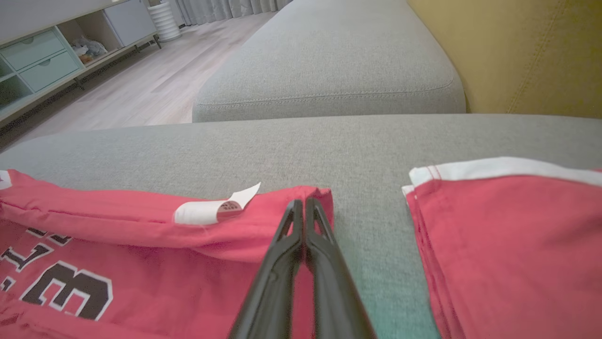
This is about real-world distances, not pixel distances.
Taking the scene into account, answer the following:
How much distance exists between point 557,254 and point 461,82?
416 millimetres

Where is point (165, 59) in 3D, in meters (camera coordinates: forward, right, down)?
(2.167, -1.295, -1.232)

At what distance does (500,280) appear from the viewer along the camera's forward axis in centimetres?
10.6

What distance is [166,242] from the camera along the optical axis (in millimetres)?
135

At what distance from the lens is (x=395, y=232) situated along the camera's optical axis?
0.154 meters

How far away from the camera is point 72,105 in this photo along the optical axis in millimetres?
1706

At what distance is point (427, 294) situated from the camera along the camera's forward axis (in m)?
0.127

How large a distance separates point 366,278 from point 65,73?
100.94 inches

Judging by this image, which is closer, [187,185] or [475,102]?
[187,185]

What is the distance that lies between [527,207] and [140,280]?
23.5 centimetres

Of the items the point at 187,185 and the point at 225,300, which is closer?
the point at 225,300

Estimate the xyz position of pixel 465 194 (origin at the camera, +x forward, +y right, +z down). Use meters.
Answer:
(0.140, 0.101, 0.004)

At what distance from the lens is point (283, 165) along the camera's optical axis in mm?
220

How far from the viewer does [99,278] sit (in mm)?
157

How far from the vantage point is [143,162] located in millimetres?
266

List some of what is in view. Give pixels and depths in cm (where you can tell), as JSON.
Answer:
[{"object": "yellow back cushion", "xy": [517, 46], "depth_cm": 30.5}, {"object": "white label", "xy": [212, 209], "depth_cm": 13.2}, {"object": "low cabinet", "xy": [43, 52]}]

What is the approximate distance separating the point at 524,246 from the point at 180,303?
7.35 inches

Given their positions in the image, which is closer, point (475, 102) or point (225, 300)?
point (225, 300)
